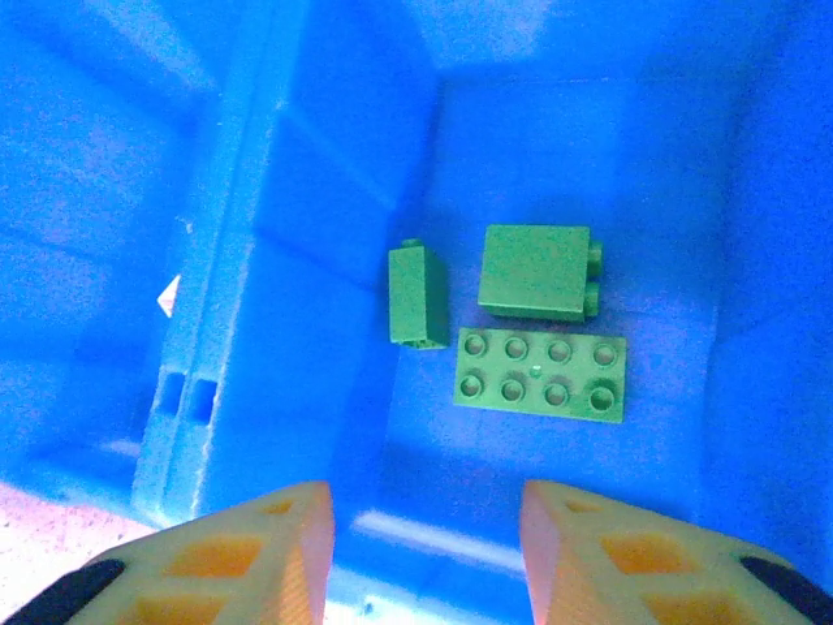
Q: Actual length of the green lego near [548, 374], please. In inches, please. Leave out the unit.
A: 2.4
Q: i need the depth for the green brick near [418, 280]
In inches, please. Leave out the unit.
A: 8.0
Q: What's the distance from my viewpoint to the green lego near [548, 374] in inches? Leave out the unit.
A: 7.5
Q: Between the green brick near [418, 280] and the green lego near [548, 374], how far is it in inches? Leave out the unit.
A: 2.4
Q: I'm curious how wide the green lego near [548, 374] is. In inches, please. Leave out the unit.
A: 1.2
